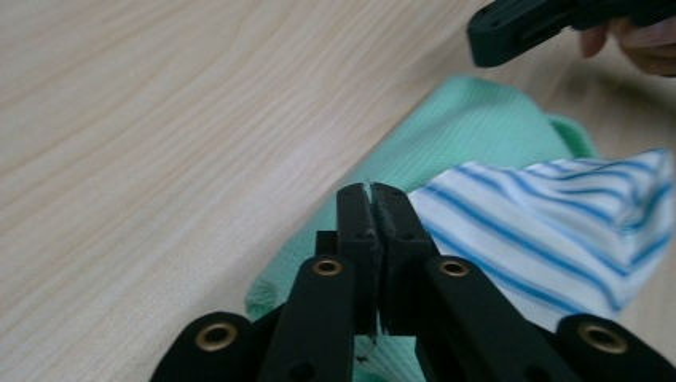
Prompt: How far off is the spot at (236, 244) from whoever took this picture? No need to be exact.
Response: I'd estimate 15 centimeters.

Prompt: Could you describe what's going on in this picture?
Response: A black gripper with closed jaws is held over a light wood-grain surface where two pieces of fabric lie. One is mint green and the other is white with blue stripes. In the upper right, part of a hand is visible beside another black device.

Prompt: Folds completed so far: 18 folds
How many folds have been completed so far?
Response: 18 folds

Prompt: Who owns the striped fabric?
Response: The photo can't tell me that.

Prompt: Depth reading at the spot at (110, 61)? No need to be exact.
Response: About 19 centimeters from the camera.

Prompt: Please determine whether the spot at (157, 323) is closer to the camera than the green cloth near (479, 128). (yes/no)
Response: yes

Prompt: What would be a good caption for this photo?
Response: A black gripper reaches toward soft fabrics on a pale wooden surface.

